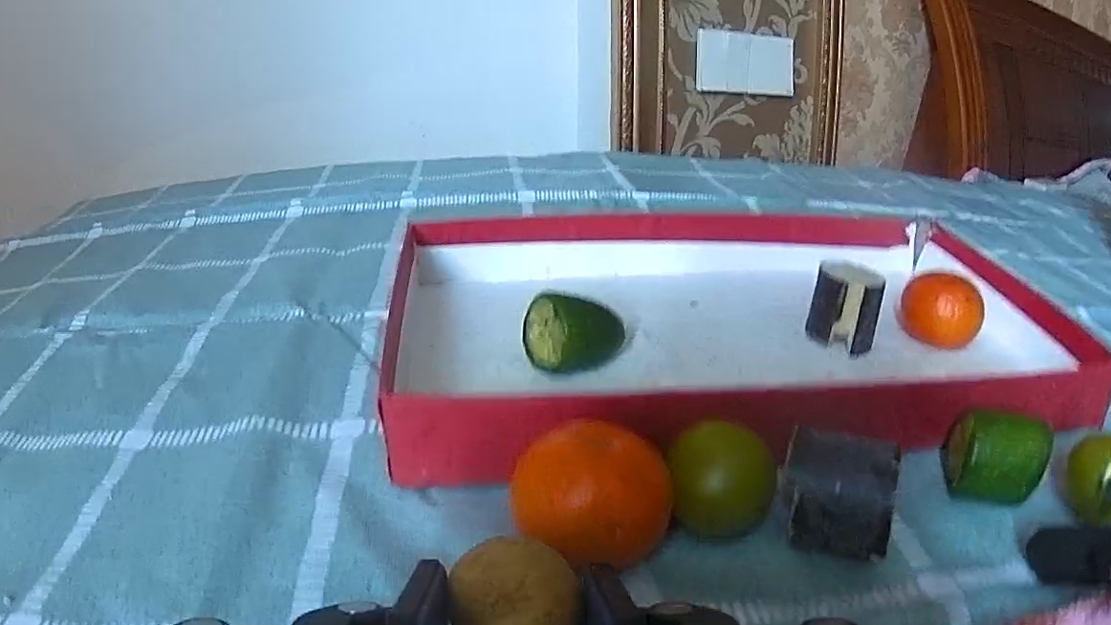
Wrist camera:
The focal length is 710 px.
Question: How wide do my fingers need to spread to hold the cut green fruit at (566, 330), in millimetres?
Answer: 29 millimetres.

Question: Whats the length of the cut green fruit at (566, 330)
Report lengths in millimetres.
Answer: 41 millimetres.

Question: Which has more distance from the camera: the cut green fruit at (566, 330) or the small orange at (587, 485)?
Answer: The cut green fruit.

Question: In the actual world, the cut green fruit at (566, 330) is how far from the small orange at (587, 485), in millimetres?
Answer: 101 millimetres.

